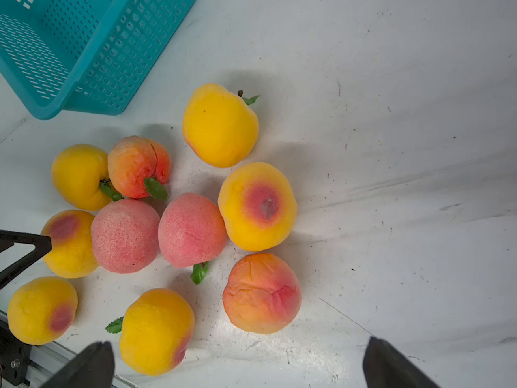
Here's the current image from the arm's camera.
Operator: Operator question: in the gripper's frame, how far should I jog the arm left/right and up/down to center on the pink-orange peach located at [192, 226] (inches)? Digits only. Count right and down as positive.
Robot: -1.7, 1.6
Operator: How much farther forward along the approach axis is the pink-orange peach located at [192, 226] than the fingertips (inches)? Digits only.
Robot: 6.1
